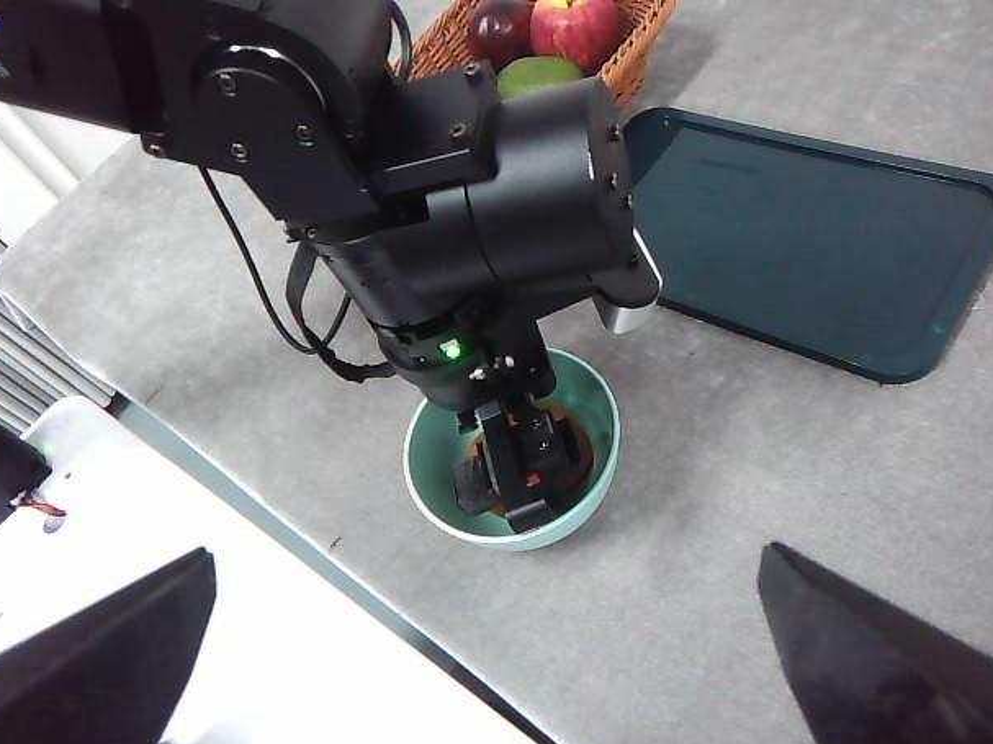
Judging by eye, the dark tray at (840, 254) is 46 cm from the camera.
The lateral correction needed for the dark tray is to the right.
